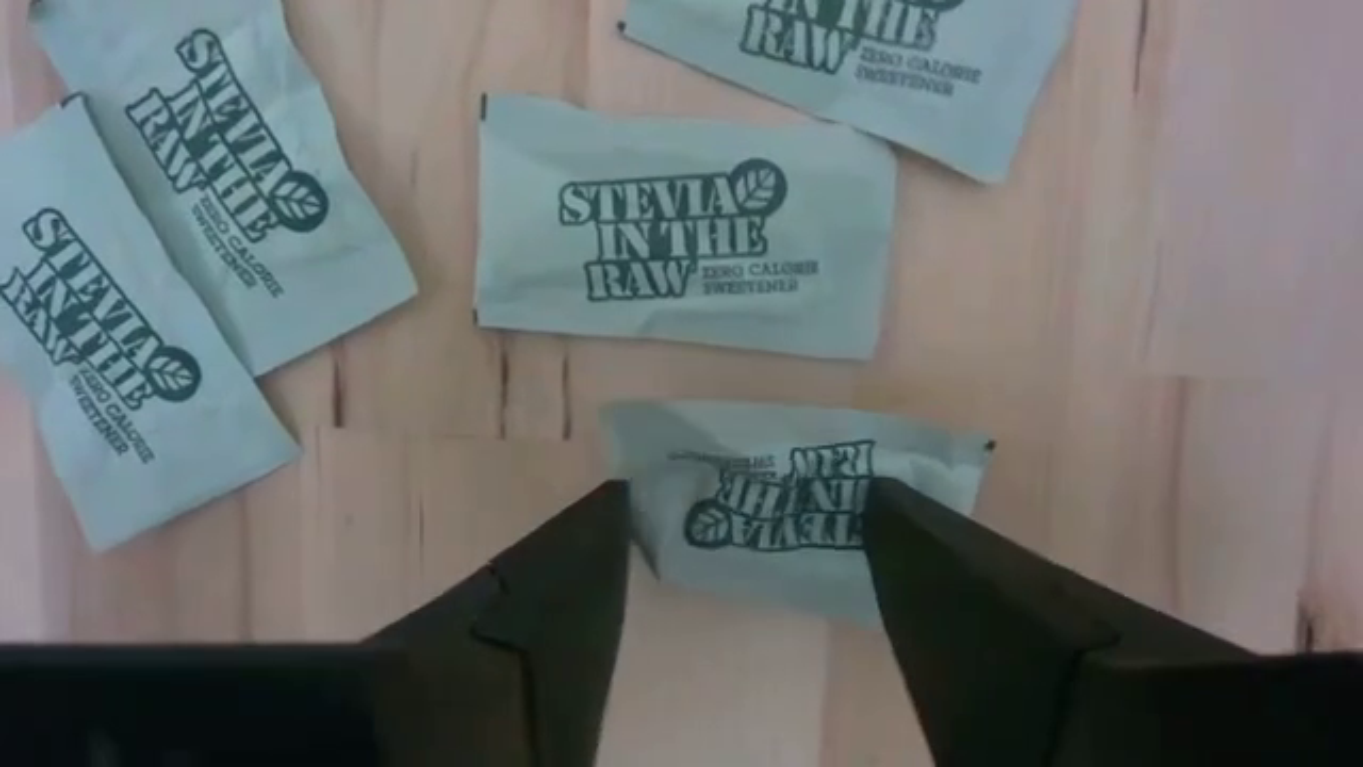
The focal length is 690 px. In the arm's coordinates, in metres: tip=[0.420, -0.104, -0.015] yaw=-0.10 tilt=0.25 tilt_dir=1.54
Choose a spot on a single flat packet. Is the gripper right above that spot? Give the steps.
Single flat packet: pixel (663, 457)
Going straight down, the gripper lands at: (749, 503)
Error right in the image: about -0.014 m
Error up in the image: about 0.008 m
Image right, in the arm's axes = (cos(yaw), sin(yaw)) = (cos(-0.10), sin(-0.10)) = (0.995, -0.100)
Image up, in the arm's axes = (-sin(yaw), cos(yaw)) = (0.100, 0.995)
Move = error right * image right + error up * image up = -0.014 * (0.995, -0.100) + 0.008 * (0.100, 0.995) = (-0.013, 0.009) m
Target = tip + move = (0.420, -0.104) + (-0.013, 0.009) = (0.407, -0.095) m
Length of the move = sqrt((-0.013)^2 + 0.009^2) = 0.016 m
Lined up (within 0.02 m)? 0.016 < 0.02, so yes
